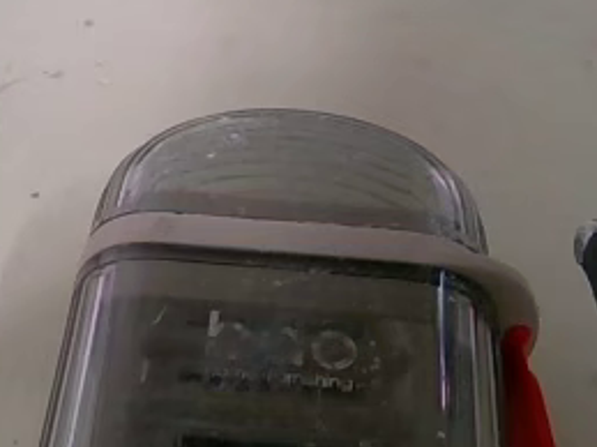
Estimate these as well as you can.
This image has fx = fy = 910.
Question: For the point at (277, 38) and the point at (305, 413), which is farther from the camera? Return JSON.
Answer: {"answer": "point at (277, 38)"}

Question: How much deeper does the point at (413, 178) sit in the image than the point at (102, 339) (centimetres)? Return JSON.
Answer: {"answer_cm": 3}

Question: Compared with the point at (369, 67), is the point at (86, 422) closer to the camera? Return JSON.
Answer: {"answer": true}

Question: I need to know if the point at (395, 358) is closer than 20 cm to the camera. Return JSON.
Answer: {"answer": true}

